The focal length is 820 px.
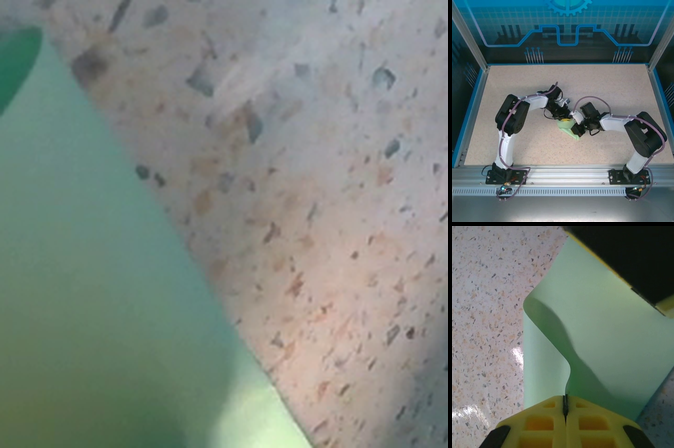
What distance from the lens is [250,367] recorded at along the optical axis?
94mm

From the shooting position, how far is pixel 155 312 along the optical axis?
7.8cm

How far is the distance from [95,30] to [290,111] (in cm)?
2.7

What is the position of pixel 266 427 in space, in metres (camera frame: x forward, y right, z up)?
(0.101, 0.005, -0.025)

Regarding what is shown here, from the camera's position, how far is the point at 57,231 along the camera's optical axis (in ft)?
0.21

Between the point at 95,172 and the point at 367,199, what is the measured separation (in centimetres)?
4.6

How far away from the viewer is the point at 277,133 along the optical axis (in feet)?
0.28

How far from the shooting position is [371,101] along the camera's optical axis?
0.308ft

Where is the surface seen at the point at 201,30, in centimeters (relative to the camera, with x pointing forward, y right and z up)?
(7.1, -0.2, 1.7)

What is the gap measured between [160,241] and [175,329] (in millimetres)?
11

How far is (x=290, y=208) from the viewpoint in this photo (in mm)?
90

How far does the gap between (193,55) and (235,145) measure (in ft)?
0.04

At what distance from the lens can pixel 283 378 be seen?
0.337ft

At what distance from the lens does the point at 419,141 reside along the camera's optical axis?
0.10 m

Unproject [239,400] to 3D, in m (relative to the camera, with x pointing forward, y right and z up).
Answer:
(0.095, 0.002, -0.020)

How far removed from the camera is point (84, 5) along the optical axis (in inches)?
2.43

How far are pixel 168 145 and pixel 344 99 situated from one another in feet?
0.08
